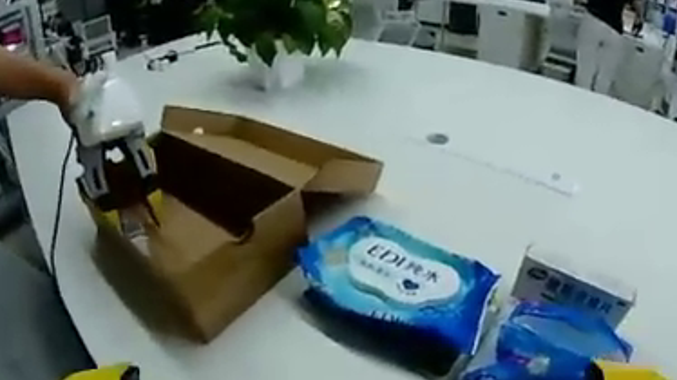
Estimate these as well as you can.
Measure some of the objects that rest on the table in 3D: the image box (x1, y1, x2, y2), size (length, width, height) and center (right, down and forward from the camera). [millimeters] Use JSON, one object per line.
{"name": "blue wet wipes pack", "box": [299, 217, 500, 375], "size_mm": [174, 112, 47], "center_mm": [53, 95, 341]}

